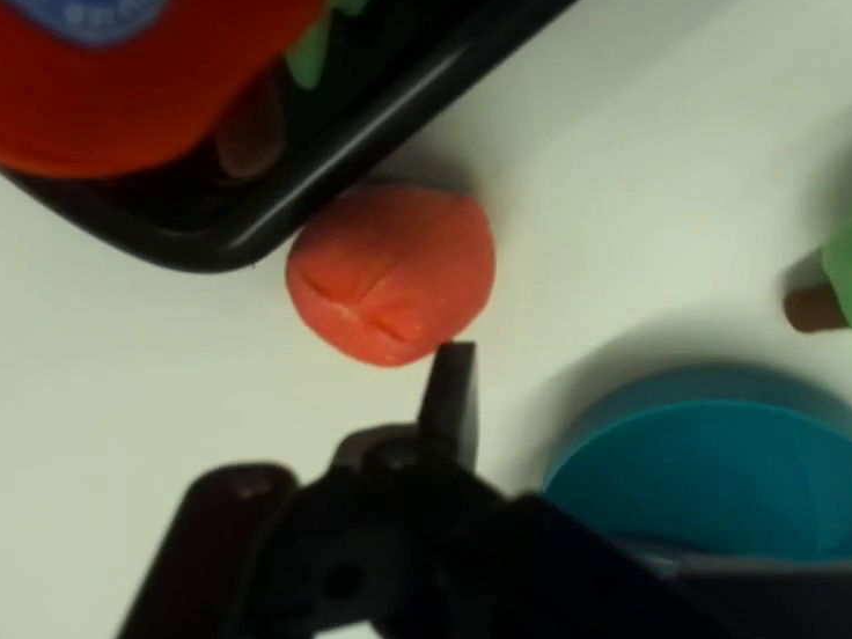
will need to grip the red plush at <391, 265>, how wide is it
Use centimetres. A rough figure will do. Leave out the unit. 5
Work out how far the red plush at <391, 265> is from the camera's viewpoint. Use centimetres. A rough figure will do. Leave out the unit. 20
